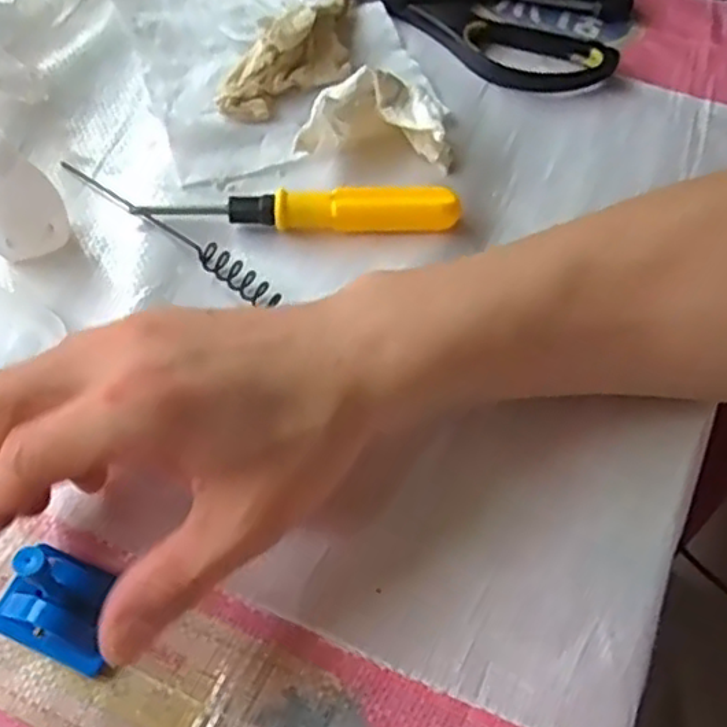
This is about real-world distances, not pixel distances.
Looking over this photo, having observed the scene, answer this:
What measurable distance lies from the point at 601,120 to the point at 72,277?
270 mm

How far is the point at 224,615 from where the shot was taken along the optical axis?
27.6 cm

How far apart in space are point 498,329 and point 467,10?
25.0cm

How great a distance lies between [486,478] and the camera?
303 mm

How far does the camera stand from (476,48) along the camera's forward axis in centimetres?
42.6

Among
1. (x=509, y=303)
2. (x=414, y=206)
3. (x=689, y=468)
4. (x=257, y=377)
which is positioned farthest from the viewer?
(x=414, y=206)

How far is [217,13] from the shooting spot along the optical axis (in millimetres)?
429

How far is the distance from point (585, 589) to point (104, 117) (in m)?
0.313

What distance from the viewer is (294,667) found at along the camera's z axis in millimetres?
266

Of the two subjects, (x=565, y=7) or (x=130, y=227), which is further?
(x=565, y=7)

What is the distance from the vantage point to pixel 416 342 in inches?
10.47

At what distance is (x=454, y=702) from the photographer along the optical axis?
0.861 ft

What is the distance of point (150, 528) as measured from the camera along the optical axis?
29.0 cm

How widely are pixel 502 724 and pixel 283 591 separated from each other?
8.6 cm

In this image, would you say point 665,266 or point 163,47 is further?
point 163,47

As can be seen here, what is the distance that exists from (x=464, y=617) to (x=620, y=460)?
0.284 ft

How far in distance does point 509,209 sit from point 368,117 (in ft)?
0.256

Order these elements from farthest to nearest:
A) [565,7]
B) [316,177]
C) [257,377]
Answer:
[565,7], [316,177], [257,377]

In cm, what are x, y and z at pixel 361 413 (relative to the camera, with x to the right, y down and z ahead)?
(-0.1, 1.7, 25.8)

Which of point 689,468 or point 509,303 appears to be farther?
point 689,468

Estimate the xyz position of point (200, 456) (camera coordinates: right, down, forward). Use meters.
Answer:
(-0.049, 0.028, 0.237)

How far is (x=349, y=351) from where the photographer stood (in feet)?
0.856

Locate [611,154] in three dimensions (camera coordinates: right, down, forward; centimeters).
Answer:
(11.9, -10.1, 40.8)
